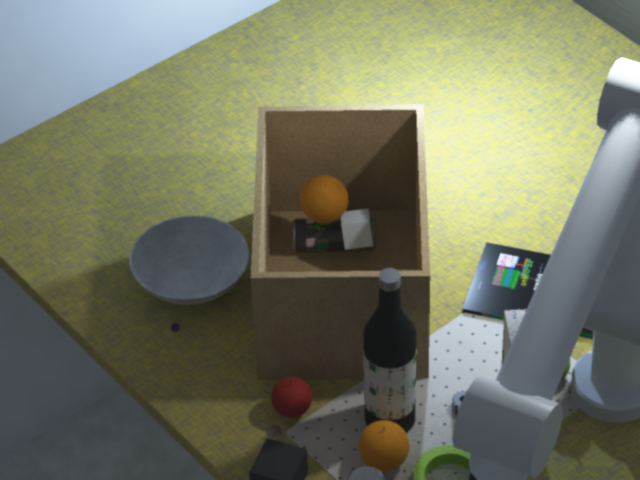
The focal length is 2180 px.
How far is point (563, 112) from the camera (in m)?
3.747
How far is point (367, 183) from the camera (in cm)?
353.4
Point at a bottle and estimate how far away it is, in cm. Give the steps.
Pixel: (390, 358)
Edges: (363, 350), (415, 350)
Apparent size = 415 − 363 = 52 px
Real size ≈ 7.4 cm
Distance from the camera = focal length × real size / apparent size = 2180 × 7.4 / 52 = 310.2 cm
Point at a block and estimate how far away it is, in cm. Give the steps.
Pixel: (356, 229)
Edges: (354, 210), (359, 247)
Apparent size = √((359 − 354)² + (247 − 210)²) = 37 px
Real size ≈ 5.9 cm
Distance from the camera = focal length × real size / apparent size = 2180 × 5.9 / 37 = 347.6 cm
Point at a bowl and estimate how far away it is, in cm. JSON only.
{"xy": [189, 259], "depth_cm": 350.5}
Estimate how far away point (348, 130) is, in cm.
345.5
